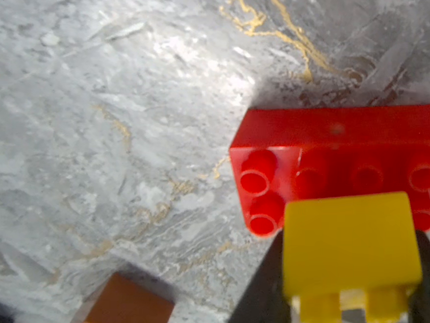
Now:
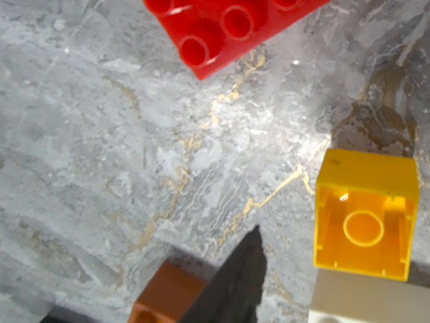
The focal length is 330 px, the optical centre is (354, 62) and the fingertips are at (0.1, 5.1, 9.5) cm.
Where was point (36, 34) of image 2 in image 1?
[13, 40]
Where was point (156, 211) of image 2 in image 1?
[119, 232]
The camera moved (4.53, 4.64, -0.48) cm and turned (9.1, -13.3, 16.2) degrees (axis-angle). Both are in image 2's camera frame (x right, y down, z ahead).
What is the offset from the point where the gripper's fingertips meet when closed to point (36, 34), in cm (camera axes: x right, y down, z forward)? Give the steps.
Match in image 1: (13, 40)
Lens distortion: small
With the camera's turn undone = (13, 40) rotated by (-9.1, 13.3, -16.2) degrees = (149, 163)
Shift in y = 163 − 34 = 129 px
Pixels from centre = 163 − 62 = 101 px
Depth = (focal length × move down − pixels from centre × move ahead) ÷ shift = (330 × 4.64 − 101 × (-0.48)) ÷ 129 = (1531.2 − (-48.48)) ÷ 129 = 1579.68 ÷ 129 = 12.2 cm
Right of the camera = (x − centre x) × depth ÷ focal length = (36 − 354) × 12.2 ÷ 330 = -11.8 cm
Down from the camera = (y − centre y) × depth ÷ focal length = (34 − 62) × 12.2 ÷ 330 = -1.0 cm
From the fingertips = (right, down, depth) − fingertips = (-11.8, -1.0, 12.2) − (0.1, 5.1, 9.5) = (-11.9, -6.1, 2.7) cm
Between the fingers? no
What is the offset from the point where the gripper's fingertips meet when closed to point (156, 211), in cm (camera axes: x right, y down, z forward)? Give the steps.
Match in image 1: (119, 232)
Lens distortion: small
With the camera's turn undone = (119, 232) rotated by (-9.1, 13.3, -16.2) degrees = (261, 330)
Shift in y = 330 − 211 = 119 px
Pixels from centre = 330 − 62 = 268 px
Depth = (focal length × move down − pixels from centre × move ahead) ÷ shift = (330 × 4.64 − 268 × (-0.48)) ÷ 119 = (1531.2 − (-128.64)) ÷ 119 = 1659.84 ÷ 119 = 13.9 cm
Right of the camera ≈ -8.4 cm
Down from the camera ≈ 5.9 cm
From the fingertips = (right, down, depth) − fingertips = (-8.4, 5.9, 13.9) − (0.1, 5.1, 9.5) = (-8.5, 0.8, 4.4) cm
Between the fingers? no
